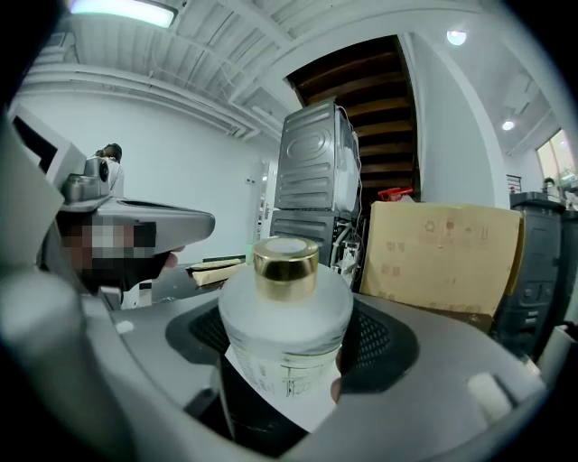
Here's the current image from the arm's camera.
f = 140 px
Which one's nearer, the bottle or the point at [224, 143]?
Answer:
That would be the bottle.
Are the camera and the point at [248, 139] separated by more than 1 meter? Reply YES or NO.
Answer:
YES
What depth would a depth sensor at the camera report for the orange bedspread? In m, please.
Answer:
I can't find the orange bedspread in this picture.
